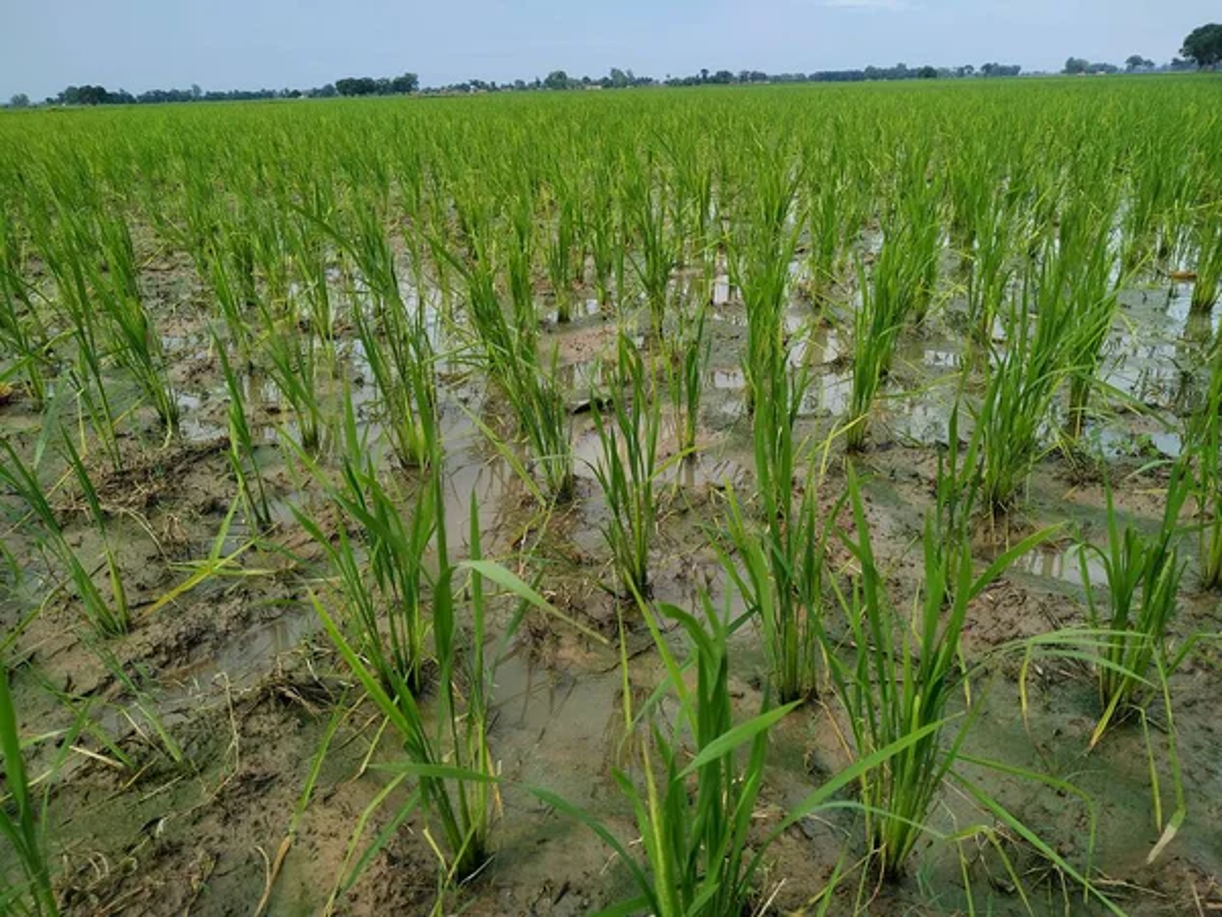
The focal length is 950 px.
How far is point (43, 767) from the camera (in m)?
0.998
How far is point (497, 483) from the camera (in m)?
1.091
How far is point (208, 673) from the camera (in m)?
1.020
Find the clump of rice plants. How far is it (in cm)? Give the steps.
Pixel: (907, 679)
Edges: (886, 875), (943, 488)
Span in the image = sqrt((943 - 886)^2 + (875 - 488)^2) = 391 px
True span ≈ 40.0 cm
Distance = focal length * true span / span in the image = 950 * 40.0 / 391 = 97.2 cm
